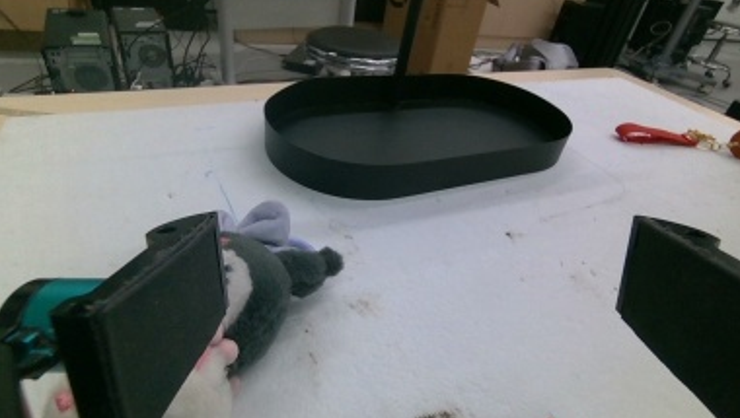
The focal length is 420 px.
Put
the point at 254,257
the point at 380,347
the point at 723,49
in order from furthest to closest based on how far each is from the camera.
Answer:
the point at 723,49, the point at 380,347, the point at 254,257

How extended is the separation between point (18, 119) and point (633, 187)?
1.715ft

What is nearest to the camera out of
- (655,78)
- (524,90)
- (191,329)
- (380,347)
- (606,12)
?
(191,329)

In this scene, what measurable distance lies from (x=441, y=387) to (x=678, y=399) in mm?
124

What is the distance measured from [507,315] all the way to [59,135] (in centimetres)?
34.4

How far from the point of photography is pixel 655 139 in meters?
0.466

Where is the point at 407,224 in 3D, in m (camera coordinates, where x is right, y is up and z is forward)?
(0.026, -0.011, 0.292)

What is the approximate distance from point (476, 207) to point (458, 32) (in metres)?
1.758

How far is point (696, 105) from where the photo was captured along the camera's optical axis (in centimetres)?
62.3

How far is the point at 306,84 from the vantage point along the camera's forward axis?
384 millimetres

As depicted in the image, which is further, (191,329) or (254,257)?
(254,257)

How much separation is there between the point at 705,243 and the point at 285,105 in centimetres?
34.1

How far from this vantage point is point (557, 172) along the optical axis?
15.22 inches

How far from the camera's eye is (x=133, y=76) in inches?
57.31

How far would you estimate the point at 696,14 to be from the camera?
292.6 centimetres

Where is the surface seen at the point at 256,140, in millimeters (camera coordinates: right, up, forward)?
(-95, 57, 355)

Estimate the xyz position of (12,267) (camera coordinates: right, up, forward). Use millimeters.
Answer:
(-183, -30, 220)

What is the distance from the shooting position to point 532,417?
191 mm

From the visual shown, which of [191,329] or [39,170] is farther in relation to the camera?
[39,170]

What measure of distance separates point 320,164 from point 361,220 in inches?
1.90

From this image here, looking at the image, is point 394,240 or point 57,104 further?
point 57,104

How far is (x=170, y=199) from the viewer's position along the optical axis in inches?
11.03

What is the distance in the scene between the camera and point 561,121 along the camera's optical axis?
417 mm
